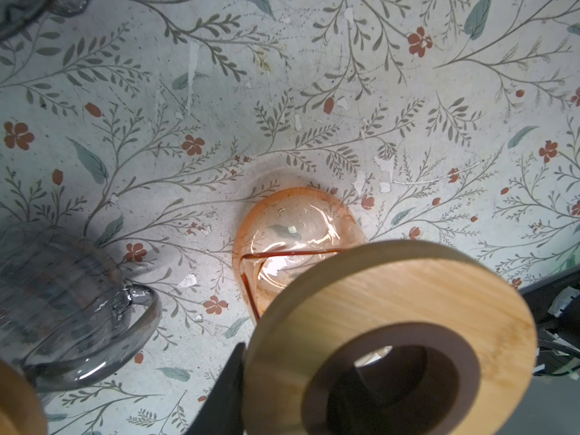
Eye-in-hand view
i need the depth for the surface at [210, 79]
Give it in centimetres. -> about 16.4 centimetres
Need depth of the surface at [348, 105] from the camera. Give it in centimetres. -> about 18.5 centimetres
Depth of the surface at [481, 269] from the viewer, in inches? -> about 2.7 inches
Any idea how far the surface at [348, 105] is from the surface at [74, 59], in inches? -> about 7.1 inches
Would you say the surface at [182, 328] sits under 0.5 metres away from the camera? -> yes
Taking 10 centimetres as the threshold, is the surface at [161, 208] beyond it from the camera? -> yes
